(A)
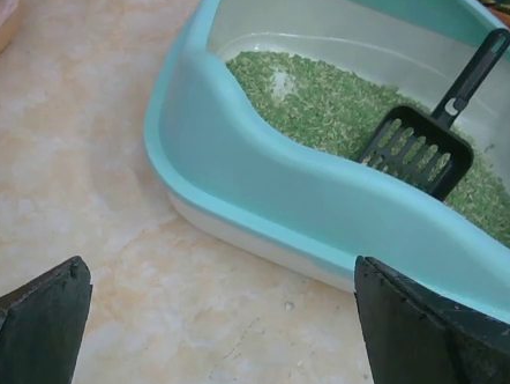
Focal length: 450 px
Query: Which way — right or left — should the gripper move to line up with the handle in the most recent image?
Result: right
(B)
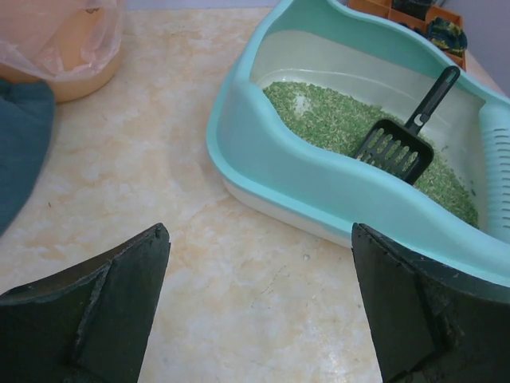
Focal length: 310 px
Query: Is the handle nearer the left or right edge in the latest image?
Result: right
